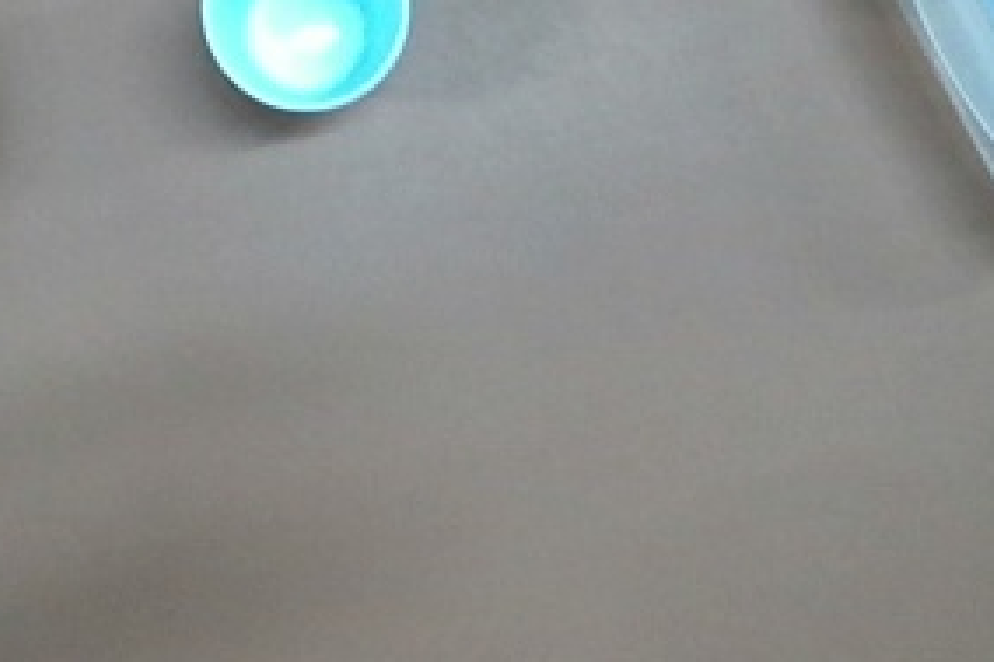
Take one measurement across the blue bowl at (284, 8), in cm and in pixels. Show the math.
Physical size ≈ 8.2 cm
Edges: (204, 8), (407, 8)
Apparent size = 407 - 204 = 203 px
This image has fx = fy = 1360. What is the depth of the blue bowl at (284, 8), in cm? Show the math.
Distance = focal length · physical size / apparent size = 1360 · 8.2 / 203 = 54.9 cm
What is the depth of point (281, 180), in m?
0.58
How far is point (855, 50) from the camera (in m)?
0.59
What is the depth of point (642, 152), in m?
0.59
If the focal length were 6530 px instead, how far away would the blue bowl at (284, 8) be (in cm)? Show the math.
Distance = focal length · physical size / apparent size = 6530 · 8.2 / 203 = 263.8 cm
